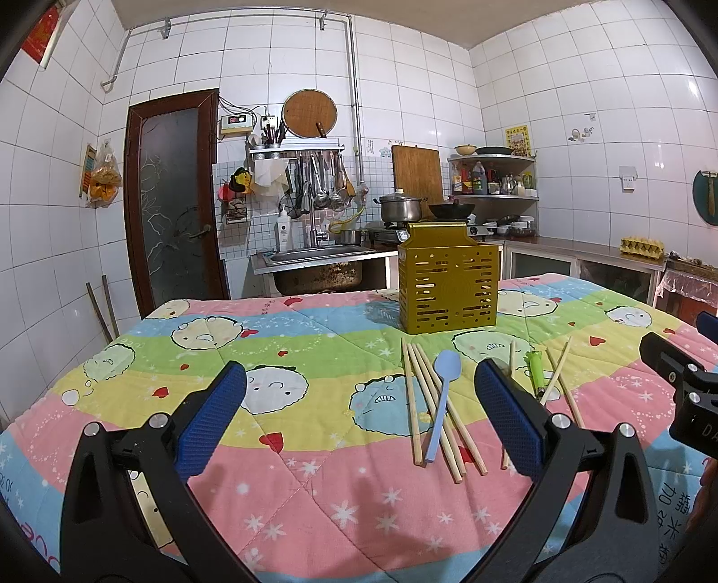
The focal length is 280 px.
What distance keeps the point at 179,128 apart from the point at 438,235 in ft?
5.741

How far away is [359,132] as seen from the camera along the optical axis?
5.569ft

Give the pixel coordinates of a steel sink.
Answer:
[317,255]

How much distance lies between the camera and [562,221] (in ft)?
5.502

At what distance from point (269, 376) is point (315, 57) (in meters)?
2.092

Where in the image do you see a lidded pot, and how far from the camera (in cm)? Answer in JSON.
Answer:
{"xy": [400, 207], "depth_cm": 151.4}

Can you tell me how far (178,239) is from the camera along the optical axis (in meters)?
1.426

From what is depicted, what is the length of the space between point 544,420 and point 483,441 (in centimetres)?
15.9

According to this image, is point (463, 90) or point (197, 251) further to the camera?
point (463, 90)

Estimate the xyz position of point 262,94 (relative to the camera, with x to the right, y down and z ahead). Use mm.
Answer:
(-626, -1237, 1401)

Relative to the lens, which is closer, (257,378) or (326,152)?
(257,378)

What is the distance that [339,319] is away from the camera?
0.476 meters

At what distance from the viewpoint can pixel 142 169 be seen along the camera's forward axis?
122.2cm

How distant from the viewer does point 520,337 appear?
351 millimetres

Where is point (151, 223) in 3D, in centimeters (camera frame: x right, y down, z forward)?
(-128.5, -38.6, 132.7)

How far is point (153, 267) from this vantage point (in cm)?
138.8

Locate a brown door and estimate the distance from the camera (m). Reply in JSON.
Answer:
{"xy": [173, 201], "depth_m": 1.363}

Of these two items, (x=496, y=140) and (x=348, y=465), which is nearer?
(x=348, y=465)

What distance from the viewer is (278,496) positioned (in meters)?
0.148

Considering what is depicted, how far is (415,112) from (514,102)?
3.097ft
